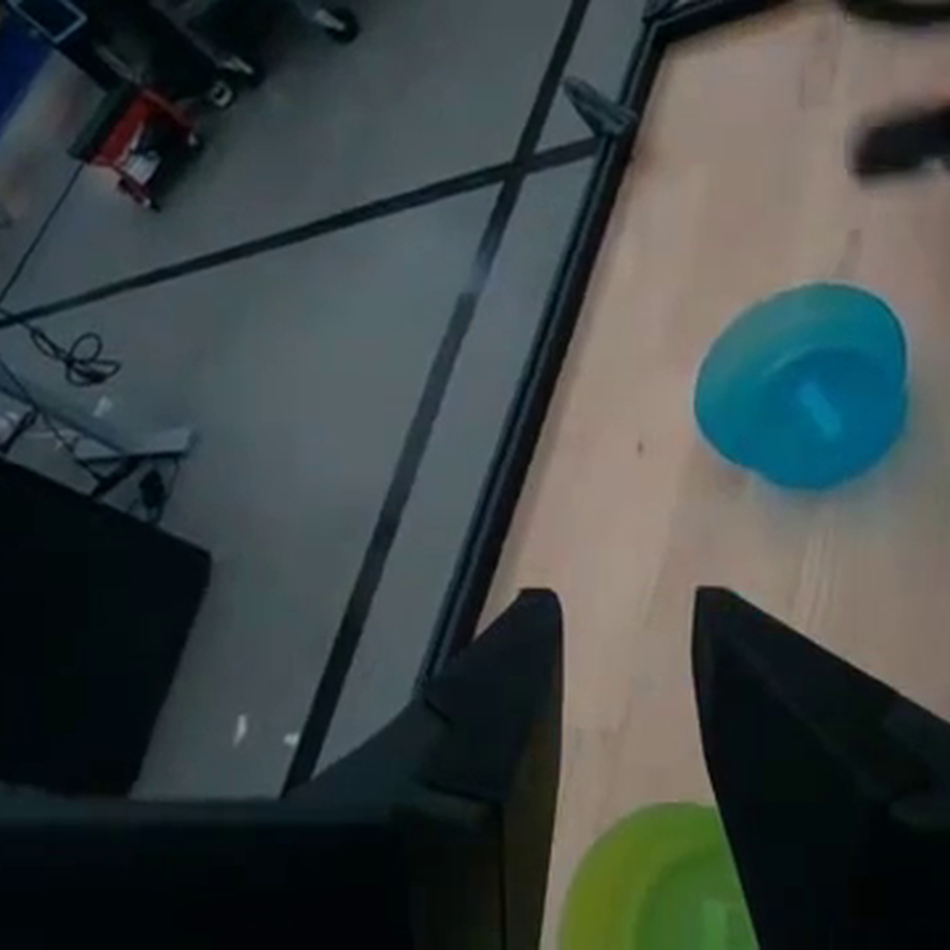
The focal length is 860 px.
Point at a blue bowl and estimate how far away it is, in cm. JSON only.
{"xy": [800, 399], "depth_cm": 50.0}
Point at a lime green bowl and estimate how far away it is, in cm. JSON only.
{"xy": [653, 893], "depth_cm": 41.6}
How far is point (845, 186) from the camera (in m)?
0.56
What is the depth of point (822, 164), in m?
0.58
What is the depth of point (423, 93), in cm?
255.3
